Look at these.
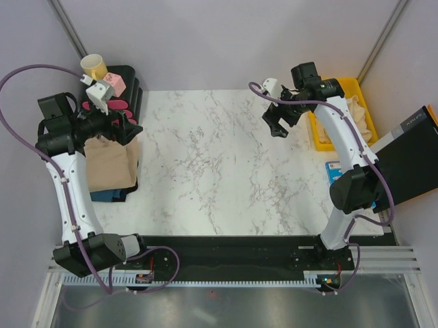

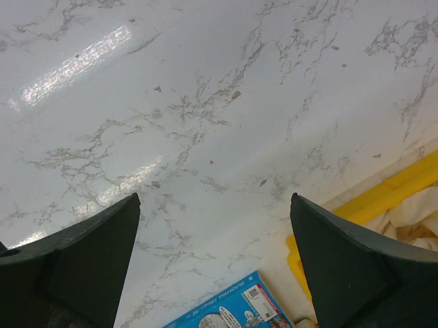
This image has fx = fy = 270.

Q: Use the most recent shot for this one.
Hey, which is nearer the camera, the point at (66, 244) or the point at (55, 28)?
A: The point at (66, 244) is closest.
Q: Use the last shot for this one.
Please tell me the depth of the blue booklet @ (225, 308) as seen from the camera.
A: It's about 15.9 inches away.
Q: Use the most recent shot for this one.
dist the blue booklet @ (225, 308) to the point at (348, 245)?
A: Around 14.8 inches, point to point.
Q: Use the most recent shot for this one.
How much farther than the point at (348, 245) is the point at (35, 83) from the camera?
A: Approximately 9.5 inches.
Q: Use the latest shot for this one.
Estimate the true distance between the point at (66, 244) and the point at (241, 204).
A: Looks like 12.7 inches.
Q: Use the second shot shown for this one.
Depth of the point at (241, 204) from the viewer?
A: Somewhere near 15.4 inches.
